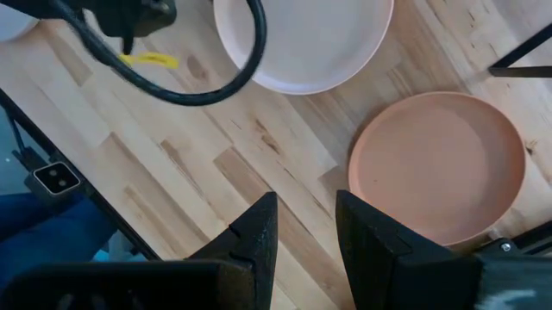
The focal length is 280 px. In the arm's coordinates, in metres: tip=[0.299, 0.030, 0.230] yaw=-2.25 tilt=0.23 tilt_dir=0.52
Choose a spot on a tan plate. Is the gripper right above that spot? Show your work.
Tan plate: at (437, 163)
Where the gripper would land: (335, 118)
Offset right in the image ≈ 0.124 m
Offset up in the image ≈ -0.050 m
Image right, in the arm's axes = (cos(yaw), sin(yaw)) = (cos(-2.25), sin(-2.25)) = (-0.628, -0.778)
Image up, in the arm's axes = (-sin(yaw), cos(yaw)) = (0.778, -0.628)
Move = offset right × image right + offset up × image up = 0.124 × (-0.628, -0.778) + (-0.050) × (0.778, -0.628) = (-0.117, -0.065) m
Goal = tip + move = (0.299, 0.030) + (-0.117, -0.065) = (0.182, -0.035) m
Length of the move = √((-0.117)² + (-0.065)²) = 0.134 m
Lined up (within 0.02 m)? 0.134 ≥ 0.02, so no
